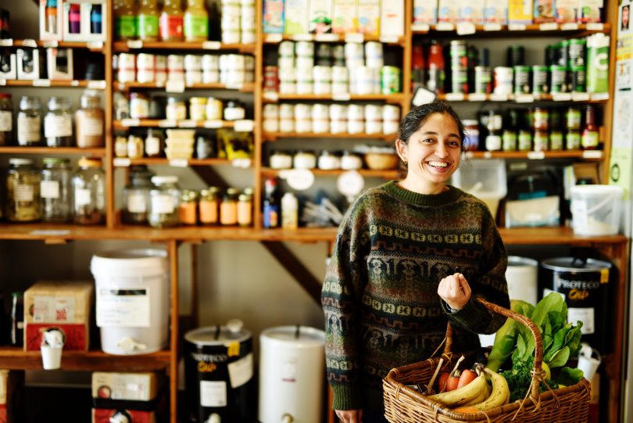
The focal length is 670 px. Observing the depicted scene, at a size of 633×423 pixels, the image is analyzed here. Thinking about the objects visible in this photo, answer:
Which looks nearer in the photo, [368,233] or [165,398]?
[368,233]

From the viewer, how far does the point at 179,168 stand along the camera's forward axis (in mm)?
4152

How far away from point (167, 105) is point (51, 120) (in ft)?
2.16

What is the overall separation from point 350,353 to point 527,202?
7.72ft

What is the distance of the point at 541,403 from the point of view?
1652mm

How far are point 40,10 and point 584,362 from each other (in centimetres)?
347

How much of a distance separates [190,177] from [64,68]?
3.10 feet

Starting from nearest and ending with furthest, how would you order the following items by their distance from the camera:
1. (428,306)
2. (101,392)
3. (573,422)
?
(573,422)
(428,306)
(101,392)

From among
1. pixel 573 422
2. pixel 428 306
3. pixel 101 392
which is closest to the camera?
pixel 573 422

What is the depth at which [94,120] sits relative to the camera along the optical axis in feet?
12.6

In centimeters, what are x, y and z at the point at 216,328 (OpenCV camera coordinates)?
(-56, 66, 380)

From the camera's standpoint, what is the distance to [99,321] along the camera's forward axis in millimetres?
3398

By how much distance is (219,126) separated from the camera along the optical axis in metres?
3.79

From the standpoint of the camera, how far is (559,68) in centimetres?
387

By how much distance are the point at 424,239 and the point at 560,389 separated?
578mm

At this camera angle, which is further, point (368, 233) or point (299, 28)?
point (299, 28)

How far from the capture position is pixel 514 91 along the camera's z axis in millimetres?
3932

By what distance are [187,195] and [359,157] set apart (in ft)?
3.38

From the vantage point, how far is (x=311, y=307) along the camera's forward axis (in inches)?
168

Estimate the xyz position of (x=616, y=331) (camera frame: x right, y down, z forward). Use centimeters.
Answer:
(163, 65, 365)

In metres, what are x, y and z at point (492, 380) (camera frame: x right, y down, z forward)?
(0.47, 0.45, 1.81)

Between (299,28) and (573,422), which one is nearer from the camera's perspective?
(573,422)

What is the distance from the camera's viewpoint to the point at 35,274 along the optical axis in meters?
4.18
